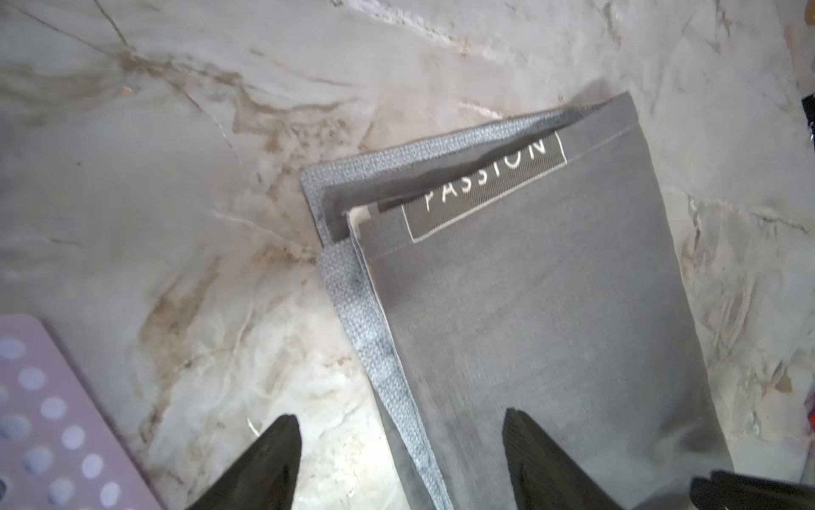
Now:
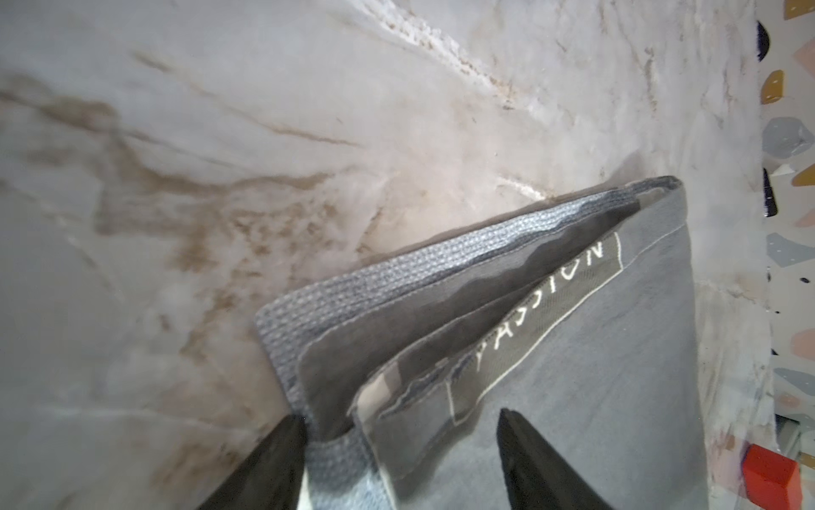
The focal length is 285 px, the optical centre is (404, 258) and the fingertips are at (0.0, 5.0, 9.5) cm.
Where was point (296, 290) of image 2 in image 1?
[321, 164]
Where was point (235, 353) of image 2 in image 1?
[292, 199]
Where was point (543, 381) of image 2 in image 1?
[488, 235]
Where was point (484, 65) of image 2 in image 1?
[444, 29]
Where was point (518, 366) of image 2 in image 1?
[464, 218]
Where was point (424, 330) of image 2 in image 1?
[399, 193]
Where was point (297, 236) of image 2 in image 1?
[323, 137]
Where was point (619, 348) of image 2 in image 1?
[567, 226]
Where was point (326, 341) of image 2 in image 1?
[336, 192]
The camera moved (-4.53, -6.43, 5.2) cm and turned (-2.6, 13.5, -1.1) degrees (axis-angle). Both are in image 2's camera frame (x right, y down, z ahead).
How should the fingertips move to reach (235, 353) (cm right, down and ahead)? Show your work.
Match in image 1: (292, 199)
Lens distortion: small
Corrected for the turn = (292, 199) rotated by (2.6, -13.5, 1.1) degrees = (204, 173)
Disparity in y = 173 − 353 = -180 px
Pixels from centre = 173 − 258 = -85 px
Depth = (focal length × move down − pixels from centre × move ahead) ÷ disparity = (285 × (-6.43) − (-85) × 5.2) ÷ (-180) = (-1832.55 − (-442)) ÷ (-180) = -1390.55 ÷ (-180) = 7.7 cm
Right of the camera ≈ -4.6 cm
Down from the camera ≈ 2.4 cm
From the fingertips = (right, down, depth) − fingertips = (-4.6, 2.4, 7.7) − (0.0, 5.0, 9.5) = (-4.6, -2.6, -1.8) cm
Between the fingers? no
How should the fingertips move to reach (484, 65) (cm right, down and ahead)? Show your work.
Match in image 1: (444, 29)
Lens distortion: small
Corrected for the turn = (444, 29) rotated by (2.6, -13.5, 1.1) degrees = (381, 9)
Disparity in x = 381 − 484 = -103 px
Pixels from centre = 381 − 404 = -23 px
Depth = (focal length × move right − pixels from centre × move ahead) ÷ disparity = (285 × (-4.53) − (-23) × 5.2) ÷ (-103) = (-1291.05 − (-119.6)) ÷ (-103) = -1171.45 ÷ (-103) = 11.4 cm
Right of the camera ≈ 3.2 cm
Down from the camera ≈ -7.2 cm
From the fingertips = (right, down, depth) − fingertips = (3.2, -7.2, 11.4) − (0.0, 5.0, 9.5) = (3.2, -12.2, 1.9) cm
Between the fingers? no
